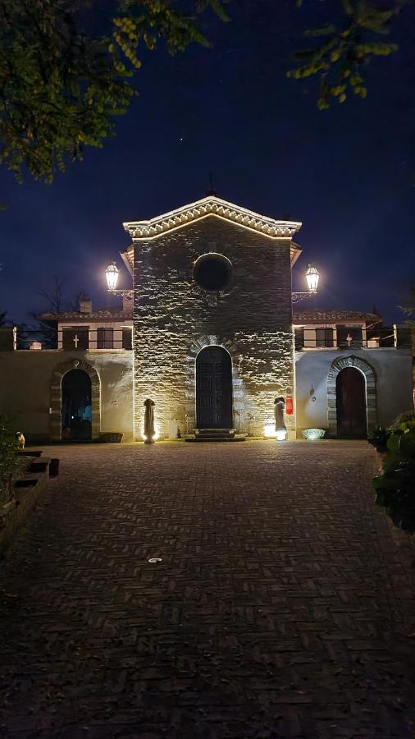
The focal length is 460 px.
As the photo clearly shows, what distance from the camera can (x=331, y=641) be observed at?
3.47 metres

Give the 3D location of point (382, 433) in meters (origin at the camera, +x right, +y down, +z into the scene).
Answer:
(3.99, 1.45, 10.55)

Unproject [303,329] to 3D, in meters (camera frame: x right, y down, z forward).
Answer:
(3.92, -1.62, 18.88)

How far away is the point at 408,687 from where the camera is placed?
2900mm

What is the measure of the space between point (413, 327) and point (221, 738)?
21665 millimetres

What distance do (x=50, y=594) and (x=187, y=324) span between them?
14630mm

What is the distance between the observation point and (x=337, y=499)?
24.3 ft

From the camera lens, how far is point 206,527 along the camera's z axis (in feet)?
20.1

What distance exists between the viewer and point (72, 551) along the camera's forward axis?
17.7ft

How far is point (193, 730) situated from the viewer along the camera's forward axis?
2.58 meters

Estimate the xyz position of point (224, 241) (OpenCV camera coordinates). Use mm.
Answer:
(677, -5132, 18656)

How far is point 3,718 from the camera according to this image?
270 centimetres

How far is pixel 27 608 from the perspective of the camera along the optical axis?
4.09 metres

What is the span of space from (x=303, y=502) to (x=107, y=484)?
3702mm

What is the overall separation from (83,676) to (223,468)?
739cm

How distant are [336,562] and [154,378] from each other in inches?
549

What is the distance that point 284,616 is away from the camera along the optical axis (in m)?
3.87

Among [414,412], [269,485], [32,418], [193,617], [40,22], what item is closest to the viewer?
[193,617]

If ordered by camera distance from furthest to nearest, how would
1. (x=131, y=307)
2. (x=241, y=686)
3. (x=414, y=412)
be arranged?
(x=131, y=307)
(x=414, y=412)
(x=241, y=686)

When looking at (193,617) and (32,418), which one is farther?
(32,418)

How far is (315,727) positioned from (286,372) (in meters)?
16.2

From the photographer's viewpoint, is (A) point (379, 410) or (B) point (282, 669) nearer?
(B) point (282, 669)
